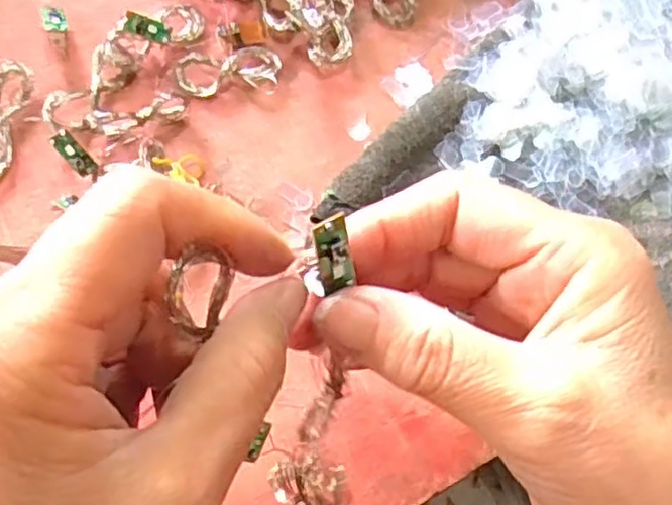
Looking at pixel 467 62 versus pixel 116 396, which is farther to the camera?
pixel 467 62

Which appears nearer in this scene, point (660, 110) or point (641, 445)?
point (641, 445)

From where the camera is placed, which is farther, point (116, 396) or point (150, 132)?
point (150, 132)

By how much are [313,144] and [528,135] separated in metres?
0.10

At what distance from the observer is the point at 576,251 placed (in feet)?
0.55

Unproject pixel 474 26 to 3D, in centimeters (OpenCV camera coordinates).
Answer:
(6.9, -11.3, 34.5)

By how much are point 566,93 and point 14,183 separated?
252 mm

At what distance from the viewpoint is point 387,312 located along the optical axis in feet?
0.53

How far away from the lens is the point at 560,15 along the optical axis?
0.33 meters

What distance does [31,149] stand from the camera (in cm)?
30.7

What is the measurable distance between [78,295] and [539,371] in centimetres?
10.2

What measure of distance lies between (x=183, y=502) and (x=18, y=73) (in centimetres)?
24.4

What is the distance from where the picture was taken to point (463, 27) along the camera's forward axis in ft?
1.13

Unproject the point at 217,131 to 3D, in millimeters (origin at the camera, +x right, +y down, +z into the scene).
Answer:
(-55, -56, 318)

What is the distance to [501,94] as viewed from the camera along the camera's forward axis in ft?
1.04

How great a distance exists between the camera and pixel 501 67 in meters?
0.32

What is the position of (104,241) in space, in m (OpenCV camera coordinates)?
(-0.042, -0.002, 0.126)

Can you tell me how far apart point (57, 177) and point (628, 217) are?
0.831 ft

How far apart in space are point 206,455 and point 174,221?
47mm

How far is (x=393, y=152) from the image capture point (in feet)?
1.00

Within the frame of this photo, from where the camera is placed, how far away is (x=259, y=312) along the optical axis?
0.16 m
